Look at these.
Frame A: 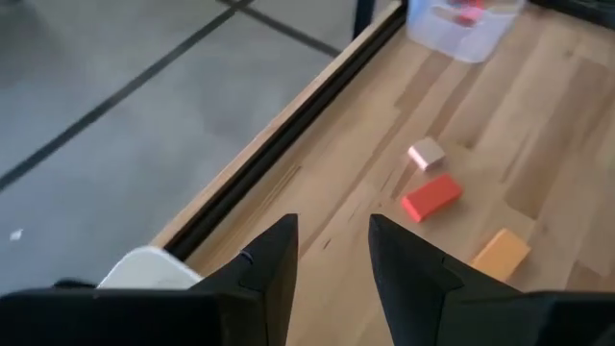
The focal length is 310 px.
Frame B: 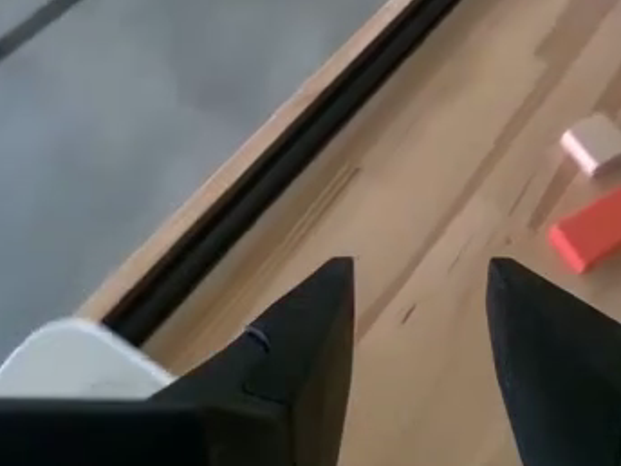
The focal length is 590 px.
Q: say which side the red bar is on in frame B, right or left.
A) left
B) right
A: B
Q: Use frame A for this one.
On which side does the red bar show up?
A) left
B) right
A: B
